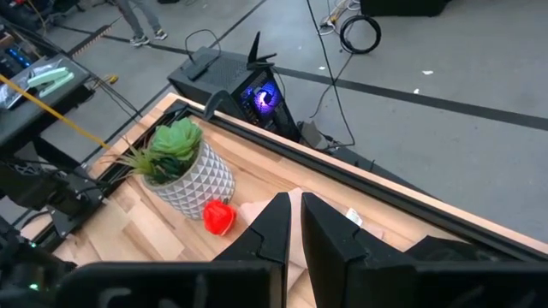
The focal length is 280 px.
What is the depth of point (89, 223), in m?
0.669
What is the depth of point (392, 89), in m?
1.740
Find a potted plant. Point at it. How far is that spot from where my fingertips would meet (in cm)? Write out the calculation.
Where the fingertips would meet: pixel (298, 203), depth ≈ 10.9 cm
Potted plant: pixel (187, 174), depth ≈ 46.2 cm
Forward = object depth - fingertip depth = 46.2 - 10.9 = 35.3 cm
Right of the fingertips ≈ -14.9 cm
Down from the fingertips ≈ 1.2 cm
Total distance = √(forward² + right² + down²) = √(35.3² + (-14.9)² + 1.2²) = 38.3 cm
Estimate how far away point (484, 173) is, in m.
1.228
